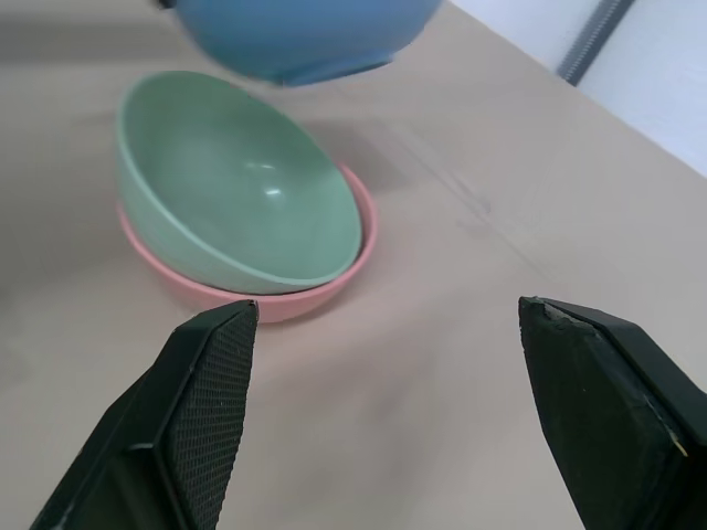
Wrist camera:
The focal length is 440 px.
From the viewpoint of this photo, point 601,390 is 6.7 centimetres away.
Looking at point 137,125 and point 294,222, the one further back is point 294,222.
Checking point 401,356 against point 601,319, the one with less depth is point 601,319.
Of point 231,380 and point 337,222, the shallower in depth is point 231,380.
